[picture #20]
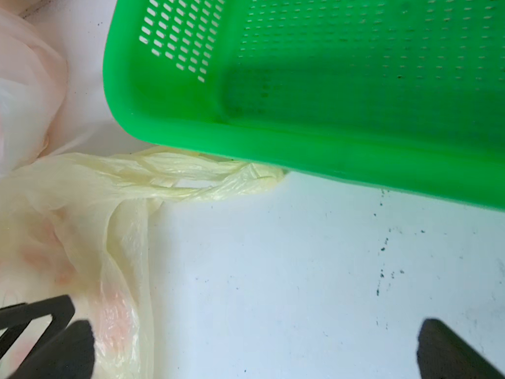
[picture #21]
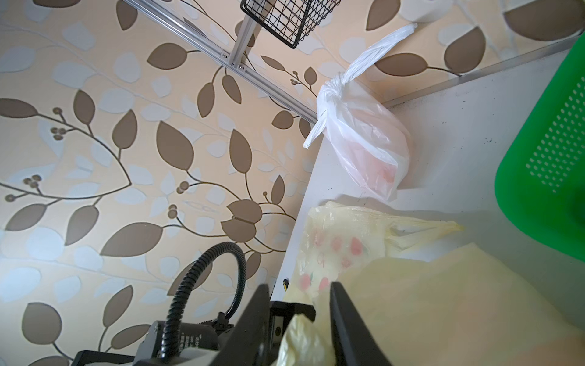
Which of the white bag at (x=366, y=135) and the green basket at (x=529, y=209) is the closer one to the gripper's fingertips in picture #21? the green basket
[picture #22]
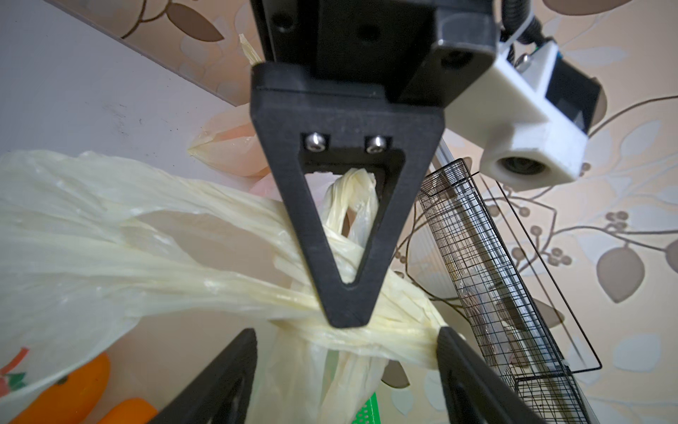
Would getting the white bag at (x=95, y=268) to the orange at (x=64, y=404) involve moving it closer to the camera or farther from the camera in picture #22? farther
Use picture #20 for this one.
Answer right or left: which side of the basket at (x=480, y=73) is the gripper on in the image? left
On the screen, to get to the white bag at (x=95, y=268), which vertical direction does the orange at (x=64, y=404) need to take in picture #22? up
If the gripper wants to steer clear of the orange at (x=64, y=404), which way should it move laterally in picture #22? right
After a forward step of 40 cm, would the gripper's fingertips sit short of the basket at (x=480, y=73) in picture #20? no
